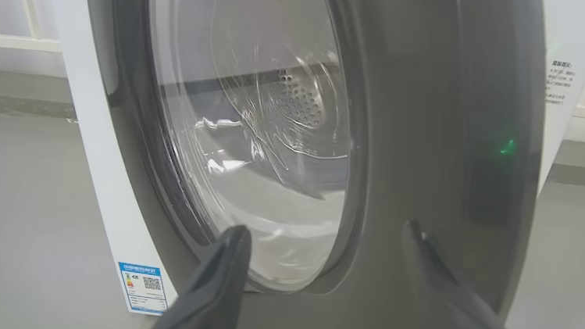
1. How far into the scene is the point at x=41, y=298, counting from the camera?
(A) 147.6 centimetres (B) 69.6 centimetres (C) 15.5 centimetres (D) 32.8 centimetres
(B)
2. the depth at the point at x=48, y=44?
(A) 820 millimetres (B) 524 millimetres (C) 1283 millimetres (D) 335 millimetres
(C)
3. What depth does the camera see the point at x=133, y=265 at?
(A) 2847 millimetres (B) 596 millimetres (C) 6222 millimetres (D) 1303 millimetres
(B)
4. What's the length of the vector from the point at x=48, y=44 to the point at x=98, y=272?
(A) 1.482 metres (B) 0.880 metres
(B)
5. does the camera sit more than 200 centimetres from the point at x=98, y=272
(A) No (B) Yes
(A)
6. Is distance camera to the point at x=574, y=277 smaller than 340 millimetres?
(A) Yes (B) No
(B)
